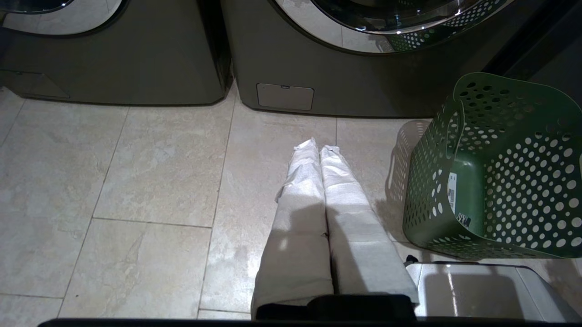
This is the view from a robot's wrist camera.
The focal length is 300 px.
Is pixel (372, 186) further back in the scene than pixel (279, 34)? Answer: Yes
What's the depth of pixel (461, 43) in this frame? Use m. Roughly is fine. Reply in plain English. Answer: Along the camera's viewing axis, pixel (461, 43) is 0.66 metres out.
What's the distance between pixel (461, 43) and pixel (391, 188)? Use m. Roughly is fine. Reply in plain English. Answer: Taking depth into account, pixel (461, 43) and pixel (391, 188) are 0.43 metres apart.
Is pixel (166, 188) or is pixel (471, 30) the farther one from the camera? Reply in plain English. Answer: Of pixel (166, 188) and pixel (471, 30), the one farther from the camera is pixel (166, 188).
